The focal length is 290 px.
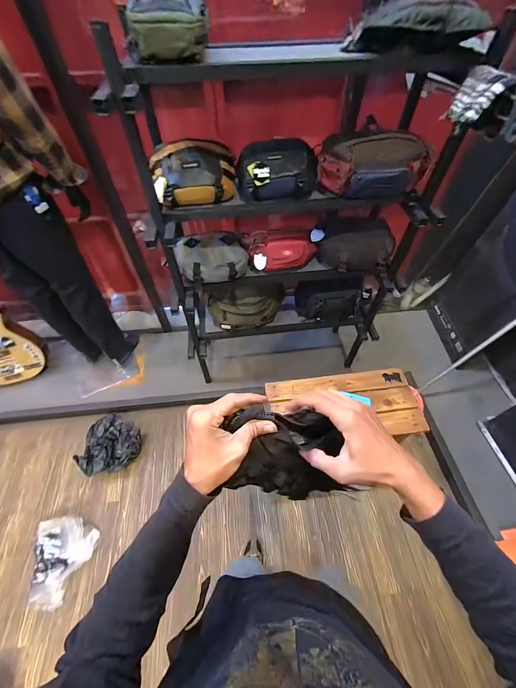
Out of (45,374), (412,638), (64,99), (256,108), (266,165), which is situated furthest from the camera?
(45,374)

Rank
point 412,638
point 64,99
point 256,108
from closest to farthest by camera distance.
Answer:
point 64,99, point 412,638, point 256,108

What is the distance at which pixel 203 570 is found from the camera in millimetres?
1183

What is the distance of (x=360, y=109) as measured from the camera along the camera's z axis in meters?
1.03

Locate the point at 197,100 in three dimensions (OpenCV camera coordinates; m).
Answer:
(-0.242, -0.974, 1.141)

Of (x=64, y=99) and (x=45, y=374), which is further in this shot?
(x=45, y=374)

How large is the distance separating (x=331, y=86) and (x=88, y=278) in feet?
4.65

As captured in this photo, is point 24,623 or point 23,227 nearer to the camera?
point 23,227

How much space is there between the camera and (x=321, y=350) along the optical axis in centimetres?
181.8

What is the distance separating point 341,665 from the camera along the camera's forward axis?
0.986 ft

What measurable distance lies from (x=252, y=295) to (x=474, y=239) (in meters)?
1.29

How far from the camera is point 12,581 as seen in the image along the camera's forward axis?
116.5 centimetres

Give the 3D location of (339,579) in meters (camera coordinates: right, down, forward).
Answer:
(0.331, 0.957, 1.160)

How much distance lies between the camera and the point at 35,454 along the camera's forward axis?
1.47 metres

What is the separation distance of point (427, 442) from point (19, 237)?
1893 mm

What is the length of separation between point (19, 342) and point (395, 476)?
1.83 m

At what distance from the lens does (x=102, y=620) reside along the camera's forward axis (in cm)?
29.5

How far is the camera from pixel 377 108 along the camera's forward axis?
1.00 m

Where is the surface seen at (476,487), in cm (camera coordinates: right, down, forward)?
(102.7, 67.3, 134.3)

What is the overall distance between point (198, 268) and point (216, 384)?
839 mm

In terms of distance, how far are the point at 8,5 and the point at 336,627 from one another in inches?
59.06

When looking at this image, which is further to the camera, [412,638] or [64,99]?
[412,638]

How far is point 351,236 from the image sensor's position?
40.23 inches
